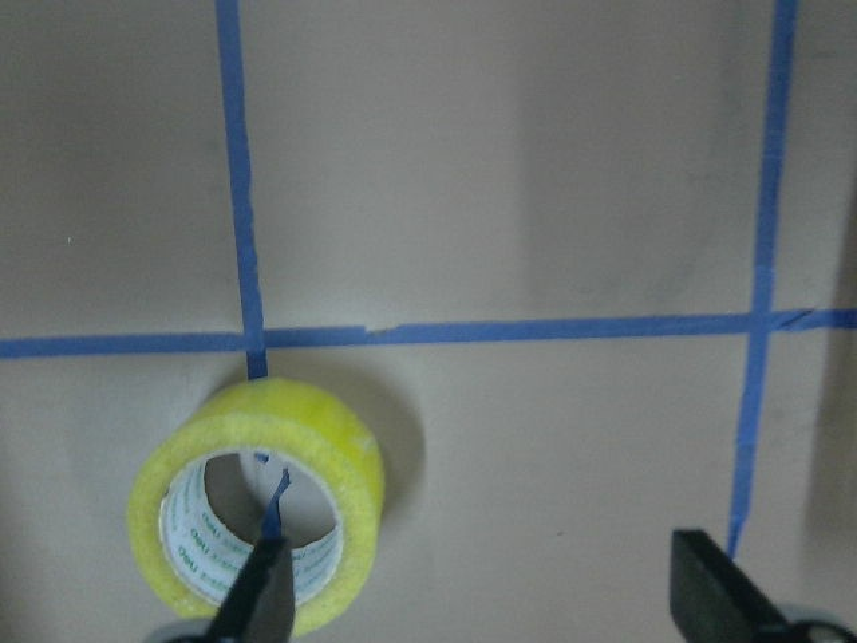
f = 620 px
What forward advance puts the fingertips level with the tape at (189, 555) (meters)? Approx. 0.122 m.
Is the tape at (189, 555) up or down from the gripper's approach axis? Down.
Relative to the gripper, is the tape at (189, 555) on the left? yes
